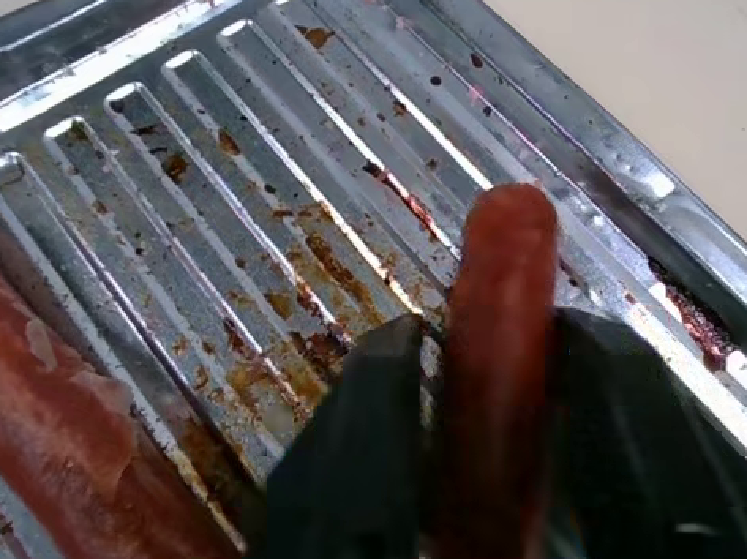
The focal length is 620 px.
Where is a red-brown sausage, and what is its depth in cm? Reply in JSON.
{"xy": [501, 240], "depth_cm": 9.3}
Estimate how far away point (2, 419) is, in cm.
9.3
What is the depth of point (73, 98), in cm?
12.9
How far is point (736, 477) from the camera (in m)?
0.065
